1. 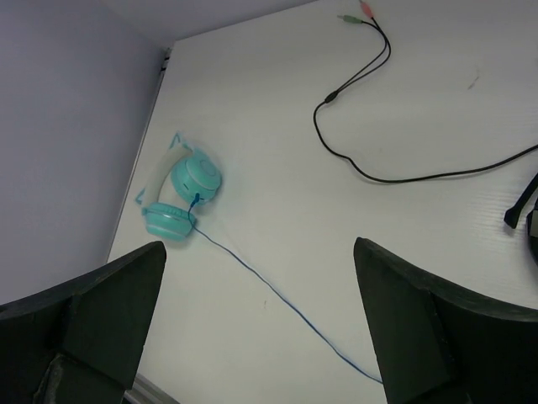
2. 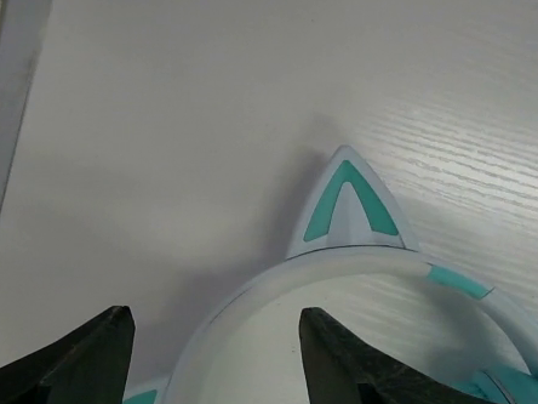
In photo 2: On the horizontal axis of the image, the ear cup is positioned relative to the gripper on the right.
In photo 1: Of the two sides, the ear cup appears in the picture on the left.
